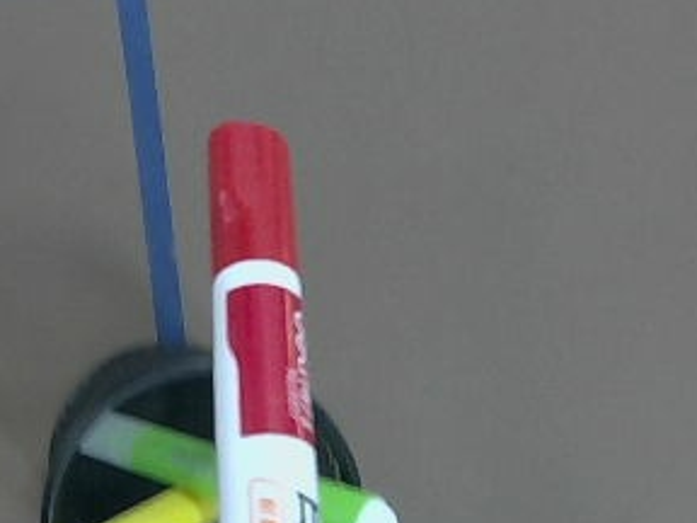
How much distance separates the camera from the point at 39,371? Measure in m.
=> It's roughly 0.381m from the lens.
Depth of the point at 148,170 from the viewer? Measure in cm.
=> 38.8cm from the camera.
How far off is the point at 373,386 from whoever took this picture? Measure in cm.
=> Somewhere near 41.5cm.
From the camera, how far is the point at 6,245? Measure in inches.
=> 14.8in from the camera.
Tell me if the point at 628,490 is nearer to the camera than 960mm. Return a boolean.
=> true
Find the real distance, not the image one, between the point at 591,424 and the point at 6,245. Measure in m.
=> Around 0.229m, point to point.
